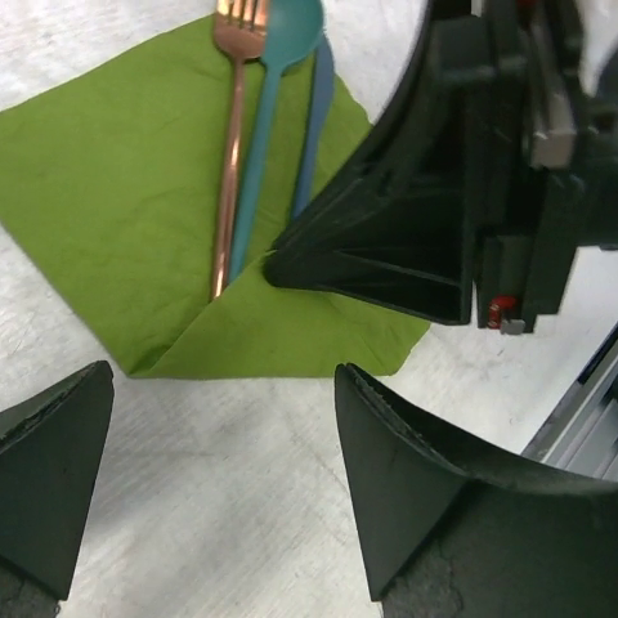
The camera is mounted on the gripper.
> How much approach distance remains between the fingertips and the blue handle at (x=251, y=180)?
12.0 cm
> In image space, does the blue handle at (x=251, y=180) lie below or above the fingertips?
above
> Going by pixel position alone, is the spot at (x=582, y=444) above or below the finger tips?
below
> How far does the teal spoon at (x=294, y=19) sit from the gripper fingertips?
19.9 cm
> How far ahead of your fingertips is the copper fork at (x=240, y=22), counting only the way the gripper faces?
18.9 cm
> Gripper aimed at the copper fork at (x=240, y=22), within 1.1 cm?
no
